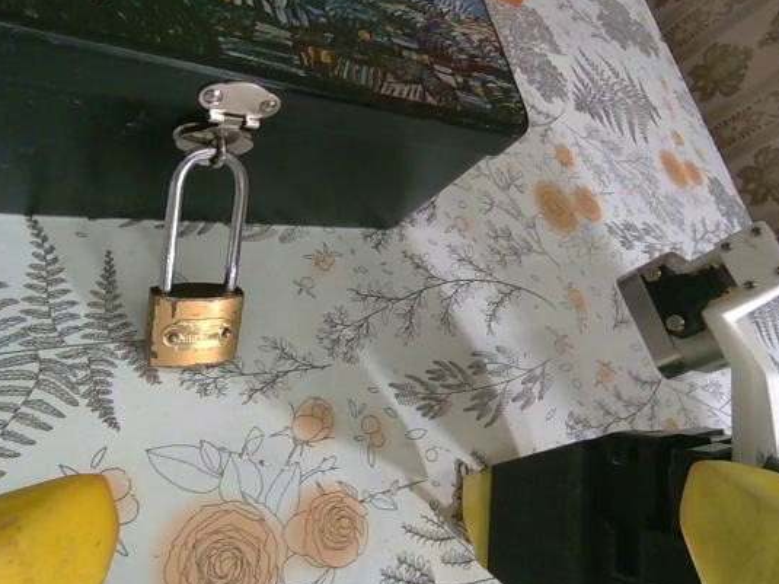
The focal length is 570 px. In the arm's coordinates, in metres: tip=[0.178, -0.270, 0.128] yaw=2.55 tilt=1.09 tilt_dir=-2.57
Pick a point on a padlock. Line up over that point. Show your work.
Padlock: at (195, 318)
Spot straight below the gripper: (180, 544)
Offset right in the image ~ -0.012 m, after correcting for the viewing angle (in raw pixels, the point is right of the landing spot)
Offset up in the image ~ 0.065 m
Image right, in the arm's axes = (cos(yaw), sin(yaw)) = (cos(2.55), sin(2.55)) = (-0.830, 0.558)
Image up, in the arm's axes = (-sin(yaw), cos(yaw)) = (-0.558, -0.830)
Move = offset right * image right + offset up * image up = -0.012 * (-0.830, 0.558) + 0.065 * (-0.558, -0.830) = (-0.026, -0.061) m
New position = tip + move = (0.178, -0.270) + (-0.026, -0.061) = (0.152, -0.331) m
Distance to move = sqrt((-0.026)**2 + (-0.061)**2) = 0.066 m
Lined up before moving (within 0.02 m)? 0.066 >= 0.02, so no
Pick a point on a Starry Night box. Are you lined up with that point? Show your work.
Starry Night box: at (69, 51)
Spot straight below the gripper: (180, 544)
Offset right in the image ~ -0.067 m
Offset up in the image ~ 0.092 m
Image right, in the arm's axes = (cos(yaw), sin(yaw)) = (cos(2.55), sin(2.55)) = (-0.830, 0.558)
Image up, in the arm's axes = (-sin(yaw), cos(yaw)) = (-0.558, -0.830)
Move = offset right * image right + offset up * image up = -0.067 * (-0.830, 0.558) + 0.092 * (-0.558, -0.830) = (0.004, -0.114) m
New position = tip + move = (0.178, -0.270) + (0.004, -0.114) = (0.182, -0.384) m
Distance to move = sqrt(0.004**2 + (-0.114)**2) = 0.114 m
Lined up (within 0.02 m)? 0.114 >= 0.02, so no
